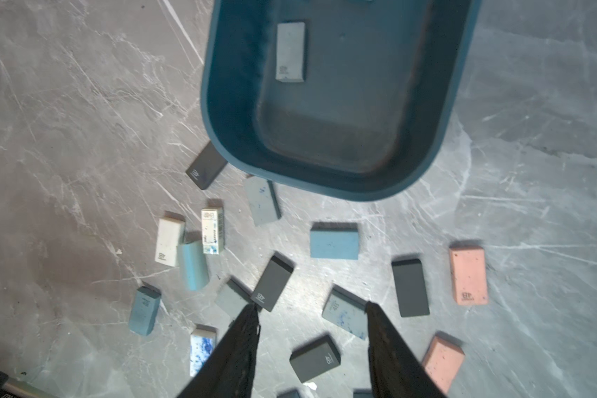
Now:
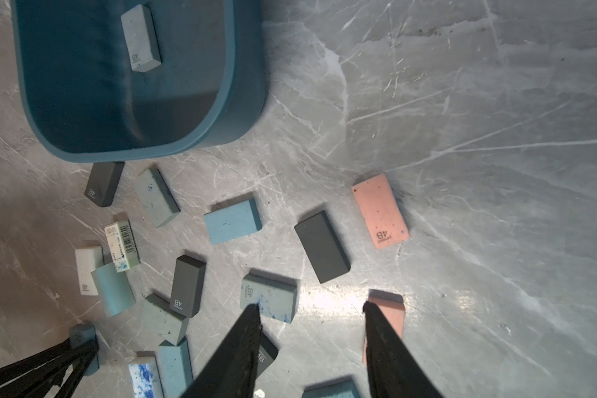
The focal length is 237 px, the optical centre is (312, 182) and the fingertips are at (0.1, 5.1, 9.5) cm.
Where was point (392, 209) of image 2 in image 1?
[481, 279]
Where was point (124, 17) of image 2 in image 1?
[282, 26]
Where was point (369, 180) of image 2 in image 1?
[470, 251]
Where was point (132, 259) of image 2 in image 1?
[220, 245]
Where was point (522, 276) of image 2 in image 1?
[557, 352]
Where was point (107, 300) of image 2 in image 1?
[187, 275]
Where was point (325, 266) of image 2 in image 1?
[410, 305]
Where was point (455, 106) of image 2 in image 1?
[552, 215]
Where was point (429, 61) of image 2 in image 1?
[543, 174]
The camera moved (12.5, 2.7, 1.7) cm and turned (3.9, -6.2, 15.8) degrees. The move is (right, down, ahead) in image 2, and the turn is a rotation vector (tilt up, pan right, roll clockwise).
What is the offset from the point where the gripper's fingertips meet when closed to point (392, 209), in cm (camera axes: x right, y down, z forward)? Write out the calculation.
Same point in image 1: (481, 279)
Lens distortion: small
With the camera's turn undone = (481, 279) rotated by (-3.9, 6.2, -15.8) degrees = (554, 248)
Shift in x = 554 - 392 = 162 px
Pixels from centre = 554 - 312 = 242 px
Depth = (focal length * move right - pixels from centre * move ahead) / shift = (237 * 12.5 - 242 * 1.7) / 162 = (2962.5 - 411.4) / 162 = 2551.1 / 162 = 15.7 cm
Right of the camera = (x - centre x) * depth / focal length = (392 - 312) * 15.7 / 237 = 5.3 cm
Down from the camera = (y - centre y) * depth / focal length = (209 - 182) * 15.7 / 237 = 1.8 cm
Offset = (right, down, depth) - fingertips = (5.3, 1.8, 15.7) - (0.1, 5.1, 9.5) = (5.2, -3.3, 6.2) cm
Between the fingers? no
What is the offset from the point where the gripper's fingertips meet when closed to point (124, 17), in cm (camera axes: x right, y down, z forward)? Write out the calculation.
Same point in image 1: (282, 26)
Lens distortion: small
With the camera's turn undone = (282, 26) rotated by (-3.9, 6.2, -15.8) degrees = (271, 60)
Shift in x = 271 - 124 = 147 px
Pixels from centre = 271 - 312 = -41 px
Depth = (focal length * move right - pixels from centre * move ahead) / shift = (237 * 12.5 - (-41) * 1.7) / 147 = (2962.5 - (-69.7)) / 147 = 3032.2 / 147 = 20.6 cm
Right of the camera: about -16.4 cm
Down from the camera: about -13.4 cm
Offset = (right, down, depth) - fingertips = (-16.4, -13.4, 20.6) - (0.1, 5.1, 9.5) = (-16.5, -18.5, 11.1) cm
Between the fingers? no
